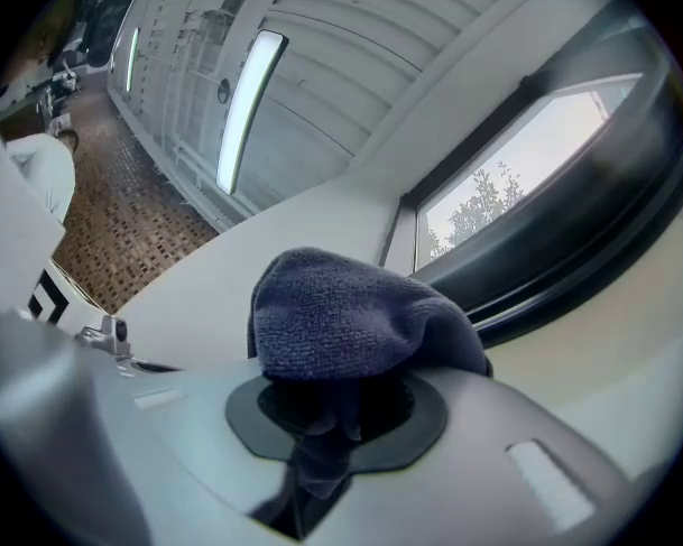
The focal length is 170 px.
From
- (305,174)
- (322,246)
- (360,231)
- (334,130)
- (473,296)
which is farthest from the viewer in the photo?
(305,174)

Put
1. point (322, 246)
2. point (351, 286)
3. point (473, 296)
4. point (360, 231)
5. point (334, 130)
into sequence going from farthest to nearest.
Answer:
1. point (334, 130)
2. point (360, 231)
3. point (322, 246)
4. point (473, 296)
5. point (351, 286)

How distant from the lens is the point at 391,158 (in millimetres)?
796

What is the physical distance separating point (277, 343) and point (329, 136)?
141.4cm

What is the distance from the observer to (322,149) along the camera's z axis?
3.655 ft

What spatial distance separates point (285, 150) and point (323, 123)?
41.6 cm

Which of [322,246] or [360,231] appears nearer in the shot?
[322,246]

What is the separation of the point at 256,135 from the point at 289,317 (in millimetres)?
1839

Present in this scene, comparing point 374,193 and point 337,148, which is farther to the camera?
point 337,148

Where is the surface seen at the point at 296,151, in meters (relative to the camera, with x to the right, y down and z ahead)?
(-0.370, -0.994, 1.186)

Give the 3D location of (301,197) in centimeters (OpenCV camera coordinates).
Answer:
(-10.3, -19.1, 40.2)

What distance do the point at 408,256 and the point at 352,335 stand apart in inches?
18.33

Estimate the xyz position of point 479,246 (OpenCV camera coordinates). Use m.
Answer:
(0.134, -0.025, 0.138)

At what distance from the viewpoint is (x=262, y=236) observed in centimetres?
28.8

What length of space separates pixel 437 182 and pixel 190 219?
7.492ft

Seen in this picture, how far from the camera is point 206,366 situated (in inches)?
6.16

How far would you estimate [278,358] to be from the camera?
0.215 ft

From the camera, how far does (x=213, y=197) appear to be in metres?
1.60

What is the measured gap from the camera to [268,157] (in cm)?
129.3

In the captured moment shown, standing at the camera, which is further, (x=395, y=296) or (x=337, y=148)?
(x=337, y=148)

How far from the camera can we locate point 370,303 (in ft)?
0.23

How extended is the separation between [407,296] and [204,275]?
0.838 ft

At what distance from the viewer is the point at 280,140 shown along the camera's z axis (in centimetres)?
115.6
